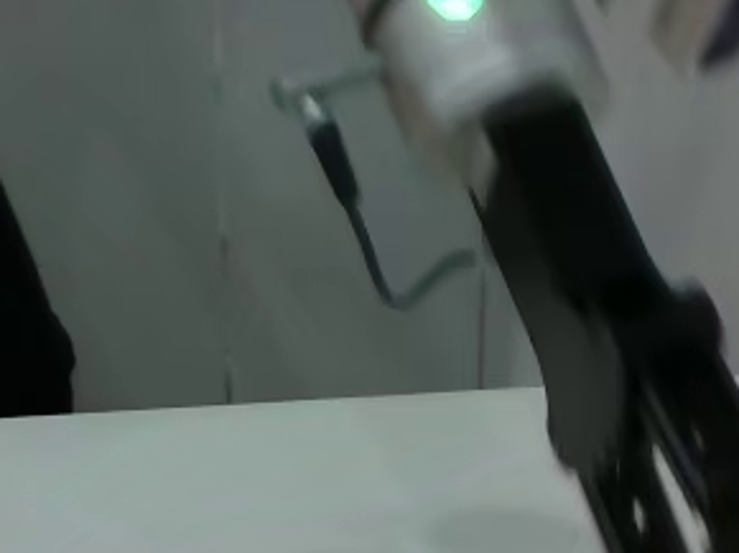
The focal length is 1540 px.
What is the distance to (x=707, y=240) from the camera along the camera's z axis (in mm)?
1459

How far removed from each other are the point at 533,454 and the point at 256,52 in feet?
4.382

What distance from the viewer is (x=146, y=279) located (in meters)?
2.079

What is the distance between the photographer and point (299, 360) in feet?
7.008

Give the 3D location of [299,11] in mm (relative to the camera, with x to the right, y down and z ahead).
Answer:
(-91, -338, 2010)

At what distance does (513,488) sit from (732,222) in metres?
0.760

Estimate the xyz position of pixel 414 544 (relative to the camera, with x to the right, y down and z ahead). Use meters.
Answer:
(0.019, 0.113, 0.651)

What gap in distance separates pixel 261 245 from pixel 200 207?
9.8 centimetres

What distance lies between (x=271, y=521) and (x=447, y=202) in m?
1.453

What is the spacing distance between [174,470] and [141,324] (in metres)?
1.393

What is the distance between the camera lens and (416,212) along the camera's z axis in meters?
2.097

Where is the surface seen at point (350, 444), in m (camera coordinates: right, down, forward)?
(-0.009, 0.083, 0.760)

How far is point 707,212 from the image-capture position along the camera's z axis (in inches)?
57.27

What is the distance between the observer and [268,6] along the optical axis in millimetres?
2006

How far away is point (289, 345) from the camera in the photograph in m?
2.129

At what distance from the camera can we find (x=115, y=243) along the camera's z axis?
2062 mm

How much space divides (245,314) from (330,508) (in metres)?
1.432

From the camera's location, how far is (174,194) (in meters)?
2.055
